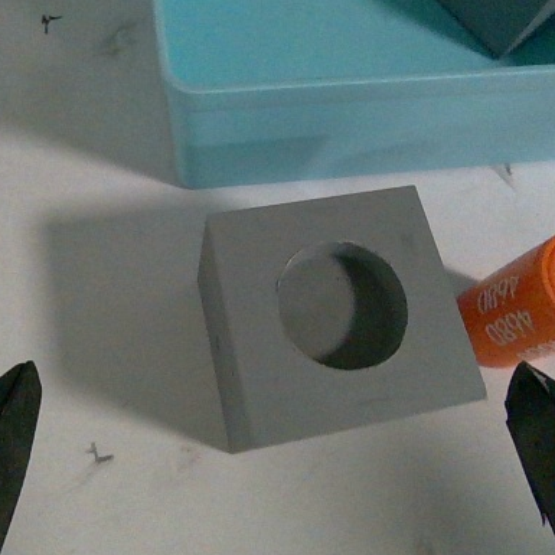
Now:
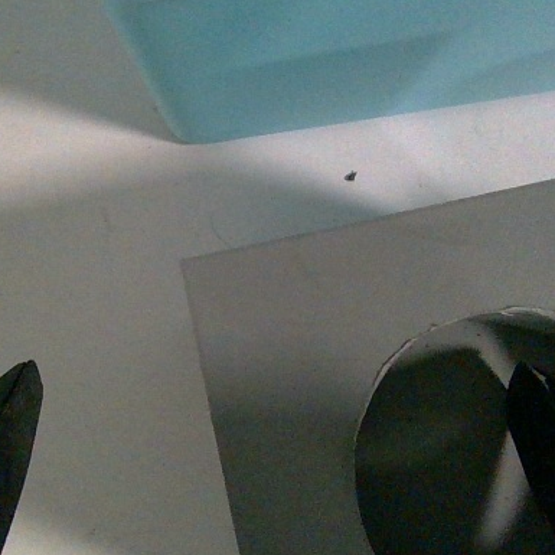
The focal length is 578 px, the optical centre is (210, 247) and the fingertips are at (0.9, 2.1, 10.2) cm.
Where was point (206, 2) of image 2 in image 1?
[221, 114]
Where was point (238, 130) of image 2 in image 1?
[218, 182]
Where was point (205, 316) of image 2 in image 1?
[216, 237]
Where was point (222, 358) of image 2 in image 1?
[223, 253]
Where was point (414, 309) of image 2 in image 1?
[301, 238]
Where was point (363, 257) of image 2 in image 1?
[283, 217]
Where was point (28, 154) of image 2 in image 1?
[93, 188]
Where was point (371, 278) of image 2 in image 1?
[285, 226]
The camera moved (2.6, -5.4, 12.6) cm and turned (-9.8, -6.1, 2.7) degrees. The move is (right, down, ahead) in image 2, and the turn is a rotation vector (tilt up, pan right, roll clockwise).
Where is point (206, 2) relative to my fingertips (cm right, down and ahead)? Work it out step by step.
In image 1: (221, 114)
Lens distortion: small
Without the rotation = (221, 114) rotated by (9.8, 6.1, -2.7) degrees = (276, 1)
Shift in x = 276 - 206 = 70 px
Pixels from centre = 276 - 210 = 66 px
Depth = (focal length * move right - pixels from centre * move ahead) / shift = (578 * 2.6 - 66 * 12.6) / 70 = (1502.8 - 831.6) / 70 = 671.2 / 70 = 9.6 cm
Right of the camera = (x - centre x) * depth / focal length = (206 - 210) * 9.6 / 578 = -0.1 cm
Down from the camera = (y - centre y) * depth / focal length = (2 - 247) * 9.6 / 578 = -4.1 cm
From the fingertips = (right, down, depth) - fingertips = (-0.1, -4.1, 9.6) - (0.9, 2.1, 10.2) = (-1.0, -6.2, -0.6) cm
Between the fingers? no
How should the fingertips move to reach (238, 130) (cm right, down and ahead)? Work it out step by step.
In image 1: (218, 182)
Lens distortion: small
Without the rotation = (218, 182) rotated by (9.8, 6.1, -2.7) degrees = (276, 76)
Shift in y = 76 - 130 = -54 px
Pixels from centre = 76 - 247 = -171 px
Depth = (focal length * move down - pixels from centre * move ahead) / shift = (578 * (-5.4) - (-171) * 12.6) / (-54) = (-3121.2 - (-2154.6)) / (-54) = -966.6 / (-54) = 17.9 cm
Right of the camera = (x - centre x) * depth / focal length = (238 - 210) * 17.9 / 578 = 0.9 cm
Down from the camera = (y - centre y) * depth / focal length = (130 - 247) * 17.9 / 578 = -3.6 cm
From the fingertips = (right, down, depth) - fingertips = (0.9, -3.6, 17.9) - (0.9, 2.1, 10.2) = (0.0, -5.7, 7.7) cm
Between the fingers? no
